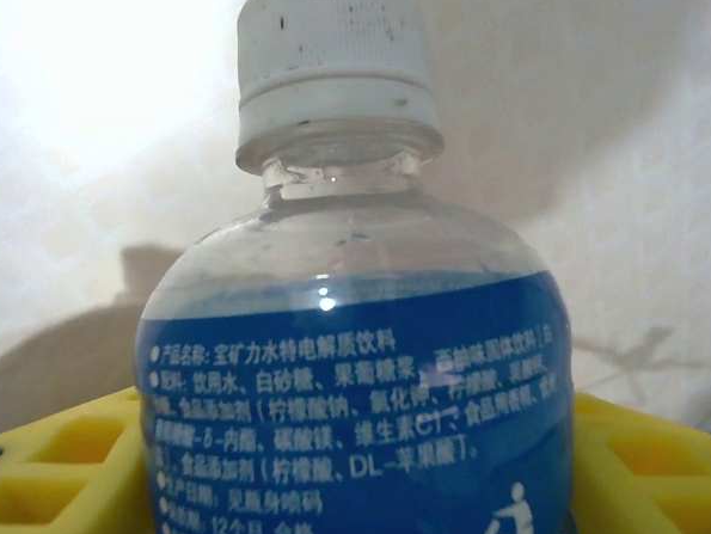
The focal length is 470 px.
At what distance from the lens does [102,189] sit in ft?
1.108

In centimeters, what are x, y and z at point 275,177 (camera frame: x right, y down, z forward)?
(-1.3, -1.5, 7.9)

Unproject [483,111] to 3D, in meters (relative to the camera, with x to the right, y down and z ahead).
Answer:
(0.097, -0.118, 0.349)

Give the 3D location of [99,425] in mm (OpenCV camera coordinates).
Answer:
(-39, 24, 73)

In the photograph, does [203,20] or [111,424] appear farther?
[203,20]

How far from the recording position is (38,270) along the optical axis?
36.3 cm

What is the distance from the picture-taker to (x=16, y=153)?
318 millimetres

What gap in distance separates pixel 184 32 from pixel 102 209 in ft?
0.465

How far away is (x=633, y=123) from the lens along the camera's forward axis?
37.5 cm

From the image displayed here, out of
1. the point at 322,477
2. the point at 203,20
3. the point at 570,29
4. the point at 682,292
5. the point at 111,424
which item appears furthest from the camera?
the point at 682,292

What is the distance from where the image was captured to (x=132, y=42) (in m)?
0.293

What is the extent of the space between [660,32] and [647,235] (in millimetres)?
183

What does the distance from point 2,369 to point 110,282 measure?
0.432ft

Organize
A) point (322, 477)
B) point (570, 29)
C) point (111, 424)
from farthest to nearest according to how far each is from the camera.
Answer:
point (570, 29) > point (111, 424) > point (322, 477)

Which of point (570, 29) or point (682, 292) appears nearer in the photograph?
point (570, 29)

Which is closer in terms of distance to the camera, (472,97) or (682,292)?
(472,97)

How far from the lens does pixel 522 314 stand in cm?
6.2

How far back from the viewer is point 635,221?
1.403 ft

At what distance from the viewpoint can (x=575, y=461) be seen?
0.067m

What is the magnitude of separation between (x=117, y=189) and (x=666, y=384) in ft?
2.073

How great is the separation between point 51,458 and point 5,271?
14.62 inches

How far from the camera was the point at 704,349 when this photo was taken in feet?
1.784

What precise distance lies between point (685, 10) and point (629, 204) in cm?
15.7
